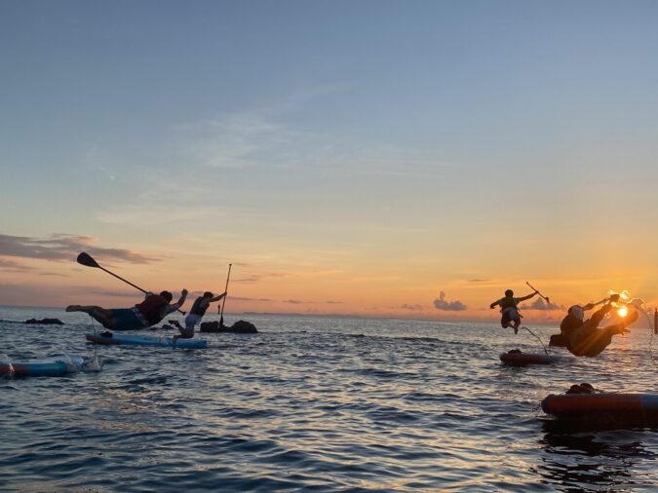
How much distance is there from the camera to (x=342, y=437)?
12476 mm

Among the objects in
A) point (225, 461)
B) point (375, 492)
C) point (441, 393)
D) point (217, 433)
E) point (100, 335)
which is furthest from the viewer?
point (100, 335)

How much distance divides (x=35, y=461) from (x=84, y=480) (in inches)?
61.6

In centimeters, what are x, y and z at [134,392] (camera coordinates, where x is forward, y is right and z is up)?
(1799, -554, -416)

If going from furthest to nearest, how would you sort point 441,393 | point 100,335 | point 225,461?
point 100,335 → point 441,393 → point 225,461

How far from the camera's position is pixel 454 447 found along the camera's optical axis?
11.6 meters

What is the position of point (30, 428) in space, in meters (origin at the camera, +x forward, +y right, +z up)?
(12.73, -5.94, -3.63)

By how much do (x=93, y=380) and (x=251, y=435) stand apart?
32.2 feet

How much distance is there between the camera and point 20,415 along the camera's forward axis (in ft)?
46.2

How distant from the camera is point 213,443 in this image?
11.7 meters

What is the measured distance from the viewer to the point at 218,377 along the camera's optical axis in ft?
74.2

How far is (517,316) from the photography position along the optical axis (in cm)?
2873

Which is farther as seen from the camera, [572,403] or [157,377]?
[157,377]

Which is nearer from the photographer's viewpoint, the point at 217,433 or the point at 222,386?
the point at 217,433

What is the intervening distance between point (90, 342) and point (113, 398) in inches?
989

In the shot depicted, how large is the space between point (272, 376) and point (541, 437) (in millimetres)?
12731

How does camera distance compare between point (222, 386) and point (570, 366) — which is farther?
point (570, 366)

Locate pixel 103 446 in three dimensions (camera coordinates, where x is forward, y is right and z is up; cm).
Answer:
(1124, -398, -356)

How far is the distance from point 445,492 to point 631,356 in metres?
44.8

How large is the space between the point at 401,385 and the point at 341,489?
13249 mm

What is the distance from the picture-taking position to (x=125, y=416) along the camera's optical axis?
1414 centimetres

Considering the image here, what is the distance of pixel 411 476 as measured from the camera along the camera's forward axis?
31.3ft

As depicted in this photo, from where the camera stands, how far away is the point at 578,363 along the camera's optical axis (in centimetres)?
3376
